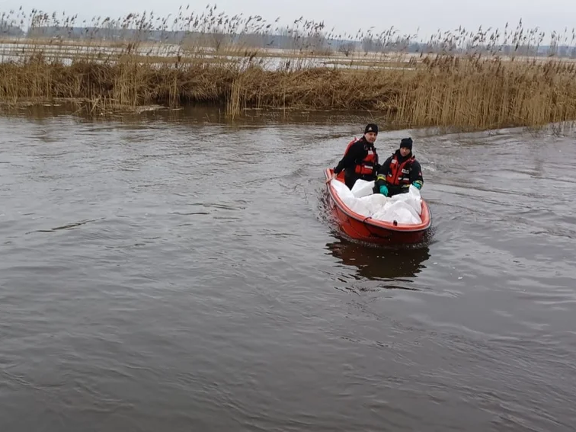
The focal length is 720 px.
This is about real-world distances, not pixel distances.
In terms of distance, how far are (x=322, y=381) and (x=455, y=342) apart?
1.37 metres

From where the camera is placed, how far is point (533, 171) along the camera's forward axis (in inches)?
546

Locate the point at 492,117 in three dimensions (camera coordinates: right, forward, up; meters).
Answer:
(5.36, 18.75, 2.57)

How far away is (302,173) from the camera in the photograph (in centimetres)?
1319

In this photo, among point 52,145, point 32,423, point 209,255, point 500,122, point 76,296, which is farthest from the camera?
point 500,122

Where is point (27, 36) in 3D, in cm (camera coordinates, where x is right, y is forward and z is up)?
(-718, 2017, 496)

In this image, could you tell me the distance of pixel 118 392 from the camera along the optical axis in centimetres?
508

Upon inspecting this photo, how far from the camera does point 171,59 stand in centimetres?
2198

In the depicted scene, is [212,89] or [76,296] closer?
[76,296]

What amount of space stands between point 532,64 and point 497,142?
3942mm

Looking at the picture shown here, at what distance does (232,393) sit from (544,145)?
13606 millimetres

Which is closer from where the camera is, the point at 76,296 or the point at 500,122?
the point at 76,296

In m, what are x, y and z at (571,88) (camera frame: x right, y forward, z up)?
(7.75, 19.52, 3.48)

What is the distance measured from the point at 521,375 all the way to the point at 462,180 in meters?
7.82

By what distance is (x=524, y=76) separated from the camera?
19.0 metres

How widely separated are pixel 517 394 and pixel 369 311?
1.86 meters

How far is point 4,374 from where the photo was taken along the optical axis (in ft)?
17.4

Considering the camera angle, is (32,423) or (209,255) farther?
(209,255)

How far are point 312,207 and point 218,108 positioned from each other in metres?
12.0

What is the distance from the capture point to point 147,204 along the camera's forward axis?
10.4 metres

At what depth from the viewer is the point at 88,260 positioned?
7889 millimetres

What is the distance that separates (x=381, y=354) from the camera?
579 centimetres

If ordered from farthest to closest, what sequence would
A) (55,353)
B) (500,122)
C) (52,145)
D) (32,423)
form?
(500,122) → (52,145) → (55,353) → (32,423)
